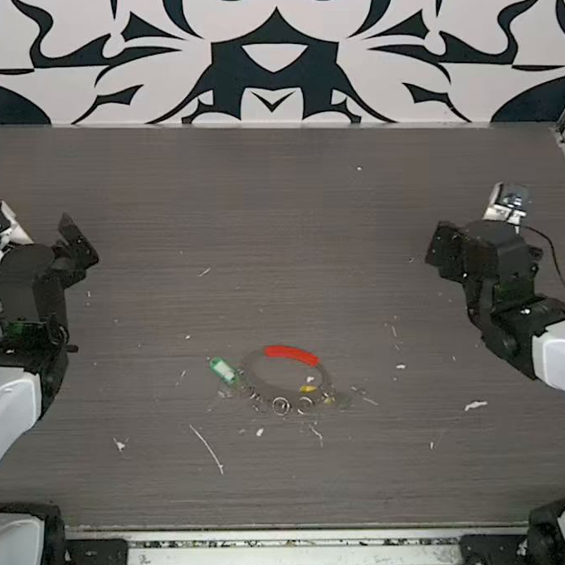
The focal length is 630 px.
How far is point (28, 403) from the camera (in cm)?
61.1
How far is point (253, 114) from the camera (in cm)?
124.7
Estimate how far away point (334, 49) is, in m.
1.146
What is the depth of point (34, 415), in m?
0.611
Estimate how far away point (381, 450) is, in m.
0.854
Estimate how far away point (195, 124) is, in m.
1.270
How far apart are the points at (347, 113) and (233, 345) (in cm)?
53.7
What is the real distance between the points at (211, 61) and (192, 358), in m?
0.539
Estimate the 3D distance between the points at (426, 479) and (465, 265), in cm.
31.9
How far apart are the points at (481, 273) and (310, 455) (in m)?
0.357
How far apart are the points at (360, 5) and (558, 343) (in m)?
0.666
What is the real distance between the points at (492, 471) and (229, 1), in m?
0.812
